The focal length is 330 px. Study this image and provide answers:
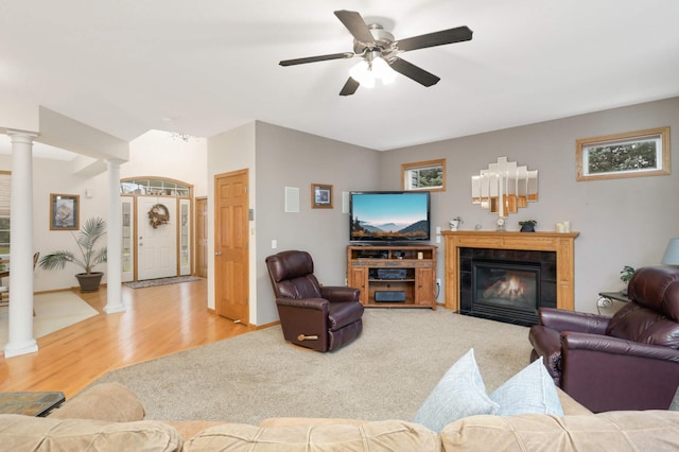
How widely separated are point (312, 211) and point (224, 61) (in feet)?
8.41

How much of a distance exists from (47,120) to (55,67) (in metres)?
1.22

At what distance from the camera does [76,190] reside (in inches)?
265

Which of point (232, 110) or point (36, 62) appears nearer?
point (36, 62)

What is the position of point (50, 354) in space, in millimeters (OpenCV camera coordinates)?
(-2983, 1330, 3406)

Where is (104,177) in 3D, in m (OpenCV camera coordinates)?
(-5.05, -1.04, 7.09)

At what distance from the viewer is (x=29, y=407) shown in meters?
1.50

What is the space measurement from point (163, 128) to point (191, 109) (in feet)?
3.27

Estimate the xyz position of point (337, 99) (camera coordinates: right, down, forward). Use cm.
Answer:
(-2, -134, 350)

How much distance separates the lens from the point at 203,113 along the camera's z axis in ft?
12.6

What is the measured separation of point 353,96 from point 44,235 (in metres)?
6.69

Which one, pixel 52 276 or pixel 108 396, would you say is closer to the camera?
pixel 108 396

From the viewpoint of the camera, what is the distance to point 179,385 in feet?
9.11

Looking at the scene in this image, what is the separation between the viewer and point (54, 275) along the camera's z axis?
6.43 metres

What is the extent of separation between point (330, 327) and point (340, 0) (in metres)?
2.80

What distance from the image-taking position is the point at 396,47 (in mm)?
2016

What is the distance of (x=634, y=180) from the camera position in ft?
12.4

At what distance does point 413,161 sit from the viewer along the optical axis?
572 centimetres

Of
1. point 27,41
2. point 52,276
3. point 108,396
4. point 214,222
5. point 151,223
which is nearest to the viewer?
point 108,396

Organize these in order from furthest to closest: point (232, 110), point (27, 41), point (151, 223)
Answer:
point (151, 223) → point (232, 110) → point (27, 41)

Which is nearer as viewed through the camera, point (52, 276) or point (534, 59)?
point (534, 59)

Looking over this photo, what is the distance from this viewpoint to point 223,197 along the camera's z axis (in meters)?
4.71

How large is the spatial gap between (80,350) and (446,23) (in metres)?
4.58
